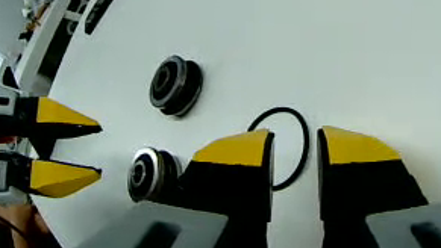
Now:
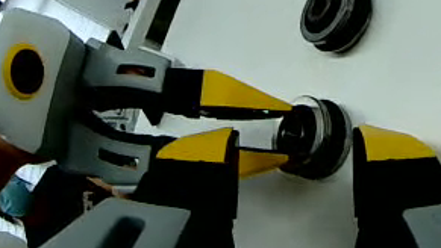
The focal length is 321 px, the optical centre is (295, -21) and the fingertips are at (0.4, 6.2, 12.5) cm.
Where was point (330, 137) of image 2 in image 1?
[163, 181]
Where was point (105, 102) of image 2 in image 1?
out of view
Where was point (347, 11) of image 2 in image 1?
[180, 85]
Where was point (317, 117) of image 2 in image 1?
[155, 164]
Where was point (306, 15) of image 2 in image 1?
[153, 85]
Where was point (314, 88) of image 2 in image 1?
[155, 141]
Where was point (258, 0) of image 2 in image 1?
[127, 59]
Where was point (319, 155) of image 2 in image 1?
[154, 195]
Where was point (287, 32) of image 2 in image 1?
[141, 93]
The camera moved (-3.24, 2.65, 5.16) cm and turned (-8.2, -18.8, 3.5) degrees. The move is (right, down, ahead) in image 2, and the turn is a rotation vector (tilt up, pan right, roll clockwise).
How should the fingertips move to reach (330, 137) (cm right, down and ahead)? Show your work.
Same point in image 1: (163, 181)
Lens distortion: too large to triangulate
Depth ≈ 13.4 cm
Right of the camera ≈ 1.6 cm
Down from the camera ≈ 7.2 cm
Offset = (right, down, depth) − fingertips = (1.6, 7.2, 13.4) − (0.4, 6.2, 12.5) = (1.2, 1.0, 0.9) cm
Between the fingers? maybe
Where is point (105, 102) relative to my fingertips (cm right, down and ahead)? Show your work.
Same point in image 1: out of view, so can't triangulate
Depth ≈ 14.9 cm
Right of the camera ≈ -10.8 cm
Down from the camera ≈ 6.9 cm
Offset = (right, down, depth) − fingertips = (-10.8, 6.9, 14.9) − (0.4, 6.2, 12.5) = (-11.2, 0.7, 2.4) cm
Between the fingers? no
